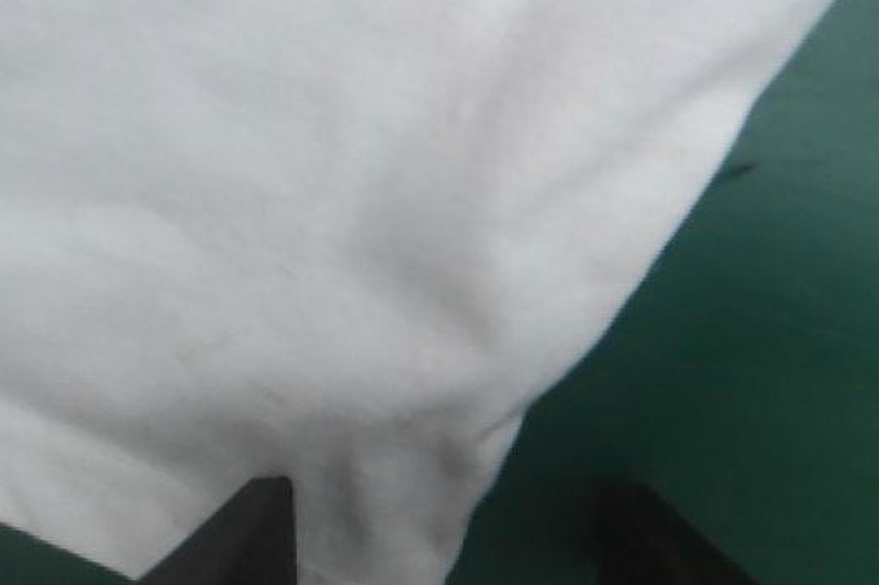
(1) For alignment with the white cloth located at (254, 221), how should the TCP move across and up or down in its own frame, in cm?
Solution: Left: 2.7cm; up: 4.6cm
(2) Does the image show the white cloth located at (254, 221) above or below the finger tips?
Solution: Above
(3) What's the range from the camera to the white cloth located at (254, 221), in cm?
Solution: 11.4cm
